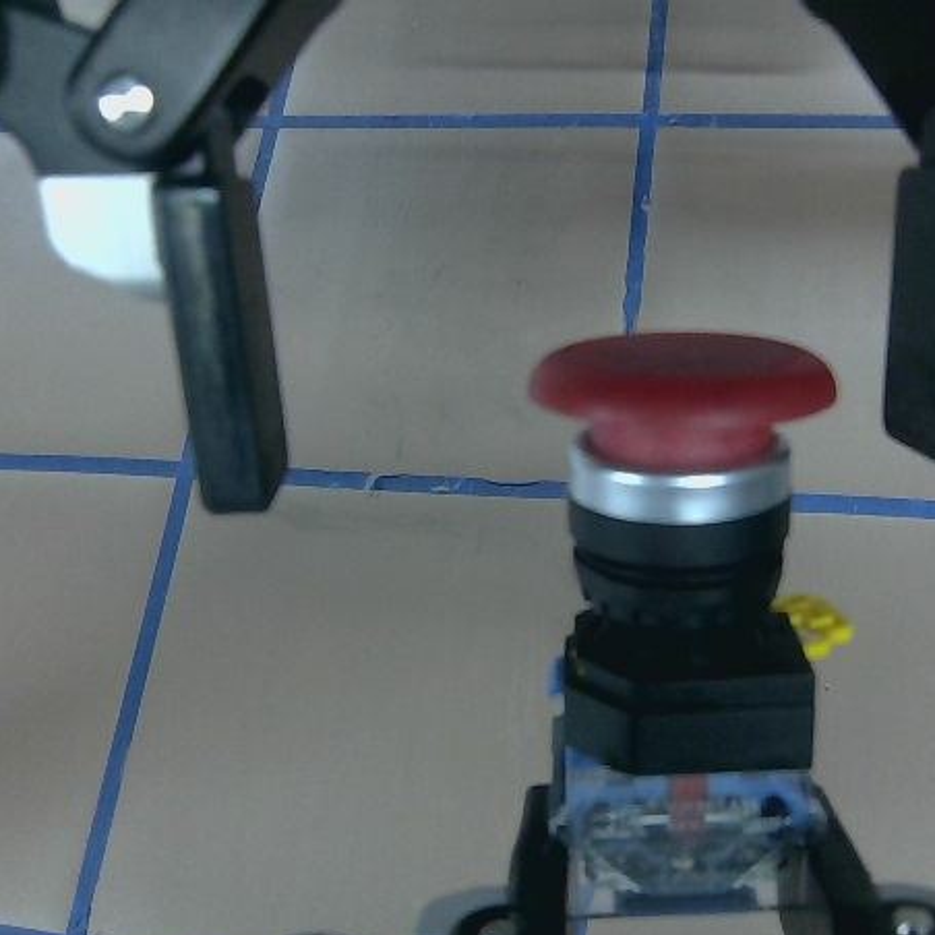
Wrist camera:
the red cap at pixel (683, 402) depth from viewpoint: 12.0 cm
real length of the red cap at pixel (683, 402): 3.9 cm
